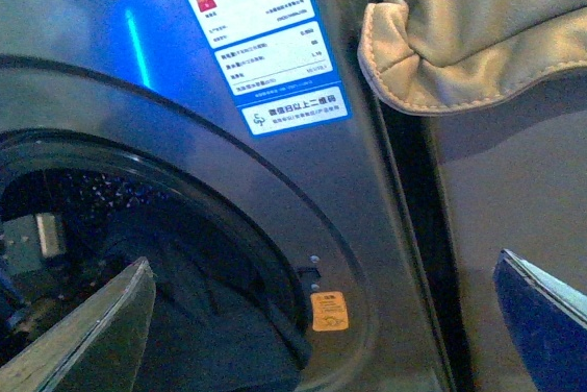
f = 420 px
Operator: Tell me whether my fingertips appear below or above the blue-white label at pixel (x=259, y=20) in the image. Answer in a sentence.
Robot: The fingertips appear below the blue-white label at pixel (x=259, y=20) in the image.
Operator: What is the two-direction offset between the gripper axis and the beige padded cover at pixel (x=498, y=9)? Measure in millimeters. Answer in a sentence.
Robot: To line the gripper up with the beige padded cover at pixel (x=498, y=9) in its own frame, it should move 99 mm right and 37 mm up.
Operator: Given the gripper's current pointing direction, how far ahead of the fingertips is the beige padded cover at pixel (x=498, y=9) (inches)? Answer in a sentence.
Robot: The forward offset of the beige padded cover at pixel (x=498, y=9) from the gripper's fingertips along the tool axis is 5.5 in.
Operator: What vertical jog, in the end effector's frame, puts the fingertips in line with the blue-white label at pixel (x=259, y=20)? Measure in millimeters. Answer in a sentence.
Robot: For the arm to point straight at the blue-white label at pixel (x=259, y=20), its up/down shift in the end effector's frame is 29 mm up.
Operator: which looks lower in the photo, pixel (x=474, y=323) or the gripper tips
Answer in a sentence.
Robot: In the photo, pixel (x=474, y=323) appears lower than the gripper tips.
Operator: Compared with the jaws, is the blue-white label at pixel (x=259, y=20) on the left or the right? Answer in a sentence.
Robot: To center on the blue-white label at pixel (x=259, y=20), the arm must translate left.
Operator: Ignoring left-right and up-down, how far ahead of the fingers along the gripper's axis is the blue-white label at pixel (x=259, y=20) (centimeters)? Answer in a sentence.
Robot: Moving straight along its axis, the tool tip reaches the level of the blue-white label at pixel (x=259, y=20) after 15.4 cm.
